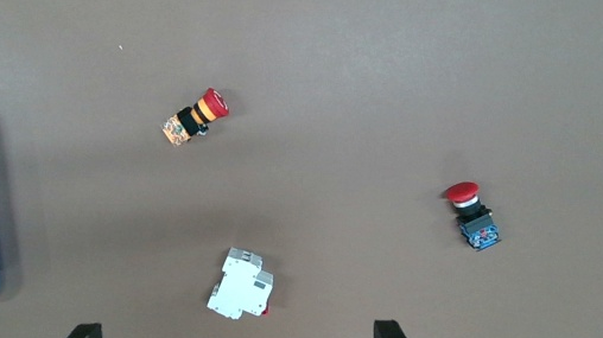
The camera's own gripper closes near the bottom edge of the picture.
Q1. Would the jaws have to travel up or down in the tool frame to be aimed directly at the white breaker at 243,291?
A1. down

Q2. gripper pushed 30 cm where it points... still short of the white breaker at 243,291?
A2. yes

